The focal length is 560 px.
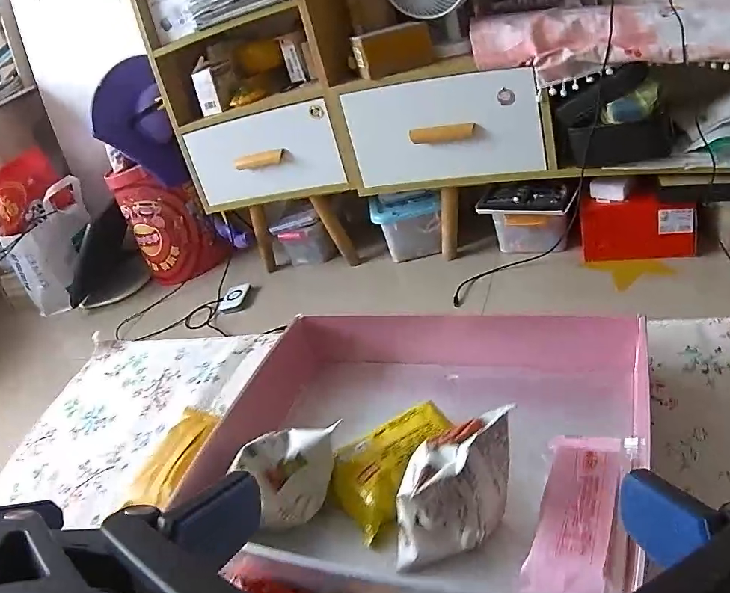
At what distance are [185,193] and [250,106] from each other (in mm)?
383

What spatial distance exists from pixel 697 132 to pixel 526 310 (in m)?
0.449

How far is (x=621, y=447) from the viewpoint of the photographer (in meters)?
0.259

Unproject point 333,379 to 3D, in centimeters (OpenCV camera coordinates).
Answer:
(-2.4, 6.1, 41.0)

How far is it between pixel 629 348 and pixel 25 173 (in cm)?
166.1

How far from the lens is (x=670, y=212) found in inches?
35.36

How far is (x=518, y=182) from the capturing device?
1.022 metres

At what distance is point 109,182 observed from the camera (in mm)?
1338

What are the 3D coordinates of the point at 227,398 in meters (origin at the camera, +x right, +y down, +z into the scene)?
(-0.112, 0.080, 0.436)

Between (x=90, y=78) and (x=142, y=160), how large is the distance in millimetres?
509

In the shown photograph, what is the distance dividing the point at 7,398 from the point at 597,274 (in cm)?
148.3

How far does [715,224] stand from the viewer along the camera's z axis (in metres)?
0.897

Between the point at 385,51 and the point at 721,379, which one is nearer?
the point at 721,379

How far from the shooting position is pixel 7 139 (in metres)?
1.540

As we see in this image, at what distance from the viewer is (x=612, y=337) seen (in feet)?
1.072

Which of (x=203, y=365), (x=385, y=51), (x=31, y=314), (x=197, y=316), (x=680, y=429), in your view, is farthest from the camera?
(x=31, y=314)

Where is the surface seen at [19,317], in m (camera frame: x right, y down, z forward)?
(-1.241, 0.044, 1.716)

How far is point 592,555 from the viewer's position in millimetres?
210

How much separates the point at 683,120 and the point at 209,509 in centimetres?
100.6

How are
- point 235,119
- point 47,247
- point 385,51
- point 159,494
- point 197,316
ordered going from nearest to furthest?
point 159,494 → point 385,51 → point 235,119 → point 197,316 → point 47,247

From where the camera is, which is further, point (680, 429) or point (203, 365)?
point (203, 365)

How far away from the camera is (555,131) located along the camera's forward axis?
90.3cm

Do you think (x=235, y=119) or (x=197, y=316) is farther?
(x=197, y=316)
